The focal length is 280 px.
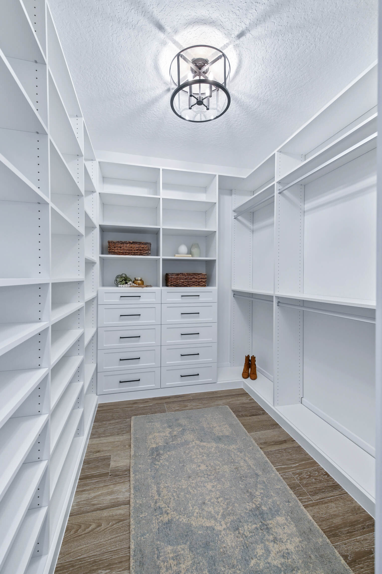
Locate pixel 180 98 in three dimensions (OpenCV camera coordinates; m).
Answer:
(-0.07, -1.31, 1.94)

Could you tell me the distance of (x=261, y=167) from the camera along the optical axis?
265 cm

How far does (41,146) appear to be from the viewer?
3.53ft

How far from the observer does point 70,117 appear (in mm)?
1798

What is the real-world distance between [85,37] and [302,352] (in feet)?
8.75

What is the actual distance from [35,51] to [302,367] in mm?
2622

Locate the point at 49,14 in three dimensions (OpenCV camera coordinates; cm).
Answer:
(-58, -112, 115)

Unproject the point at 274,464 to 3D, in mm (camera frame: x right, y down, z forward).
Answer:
(534, 1126, 1774)

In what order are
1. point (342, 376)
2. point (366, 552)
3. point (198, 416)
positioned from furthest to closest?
point (198, 416), point (342, 376), point (366, 552)

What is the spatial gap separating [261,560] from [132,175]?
9.95 ft

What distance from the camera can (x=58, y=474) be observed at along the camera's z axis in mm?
1327

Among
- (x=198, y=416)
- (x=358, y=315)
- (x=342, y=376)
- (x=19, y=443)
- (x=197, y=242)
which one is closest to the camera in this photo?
(x=19, y=443)

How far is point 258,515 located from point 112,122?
9.47 feet

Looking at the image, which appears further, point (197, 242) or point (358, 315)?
point (197, 242)

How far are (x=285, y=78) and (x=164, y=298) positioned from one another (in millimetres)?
1952

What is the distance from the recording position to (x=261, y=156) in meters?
2.99

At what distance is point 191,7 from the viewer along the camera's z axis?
1398 millimetres

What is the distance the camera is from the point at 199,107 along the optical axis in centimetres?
195

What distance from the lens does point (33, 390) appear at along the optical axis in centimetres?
105

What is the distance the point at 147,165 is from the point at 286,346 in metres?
2.33

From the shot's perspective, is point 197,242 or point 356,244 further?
point 197,242

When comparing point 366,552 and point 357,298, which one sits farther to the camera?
point 357,298

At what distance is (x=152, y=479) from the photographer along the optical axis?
1.64 meters
